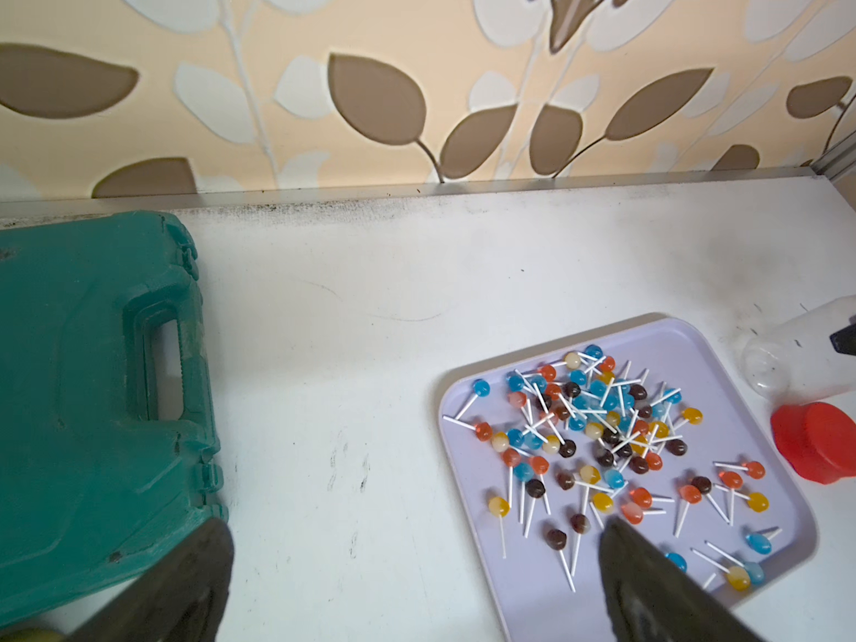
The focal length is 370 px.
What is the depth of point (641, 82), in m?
0.41
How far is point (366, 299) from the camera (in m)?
0.36
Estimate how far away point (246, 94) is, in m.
0.33
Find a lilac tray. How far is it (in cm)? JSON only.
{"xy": [556, 623], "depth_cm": 27.3}
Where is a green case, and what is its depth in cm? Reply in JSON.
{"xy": [49, 489], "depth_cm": 21.2}
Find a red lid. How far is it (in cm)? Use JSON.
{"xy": [820, 441], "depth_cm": 34.7}
